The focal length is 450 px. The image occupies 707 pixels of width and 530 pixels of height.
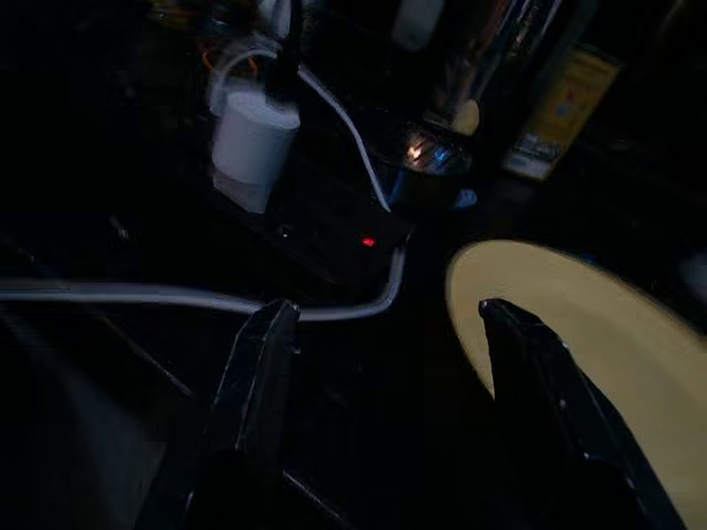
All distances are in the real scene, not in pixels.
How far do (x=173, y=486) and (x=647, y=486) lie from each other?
0.213ft

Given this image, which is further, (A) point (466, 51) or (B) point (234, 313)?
(A) point (466, 51)

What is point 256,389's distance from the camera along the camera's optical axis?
0.237 feet

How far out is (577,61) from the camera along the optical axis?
0.442 meters

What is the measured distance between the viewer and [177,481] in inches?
2.45

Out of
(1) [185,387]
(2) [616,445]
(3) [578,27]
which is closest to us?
(2) [616,445]

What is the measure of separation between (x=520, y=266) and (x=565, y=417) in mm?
263

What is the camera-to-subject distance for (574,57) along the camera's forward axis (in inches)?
17.32

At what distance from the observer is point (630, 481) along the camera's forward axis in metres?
0.061

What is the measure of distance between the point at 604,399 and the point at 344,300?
0.153 metres

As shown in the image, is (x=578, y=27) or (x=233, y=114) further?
(x=578, y=27)

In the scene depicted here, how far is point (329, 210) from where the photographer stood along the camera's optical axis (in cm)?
24.9

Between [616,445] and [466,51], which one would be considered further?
[466,51]

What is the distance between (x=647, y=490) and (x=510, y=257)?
0.268m

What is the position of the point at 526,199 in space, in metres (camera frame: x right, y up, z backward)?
(0.179, 0.068, -0.474)

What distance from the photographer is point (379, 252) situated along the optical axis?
0.236 m

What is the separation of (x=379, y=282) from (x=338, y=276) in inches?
1.73

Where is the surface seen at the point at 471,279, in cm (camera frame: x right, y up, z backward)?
(7.1, -1.0, -27.8)

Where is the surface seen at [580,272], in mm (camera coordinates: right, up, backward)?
(165, -7, -330)

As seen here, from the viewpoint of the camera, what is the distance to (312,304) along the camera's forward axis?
0.213m

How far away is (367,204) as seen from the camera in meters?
0.267

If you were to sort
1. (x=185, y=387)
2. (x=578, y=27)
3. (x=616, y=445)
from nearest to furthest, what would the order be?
(x=616, y=445) → (x=185, y=387) → (x=578, y=27)

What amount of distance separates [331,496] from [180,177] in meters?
0.166
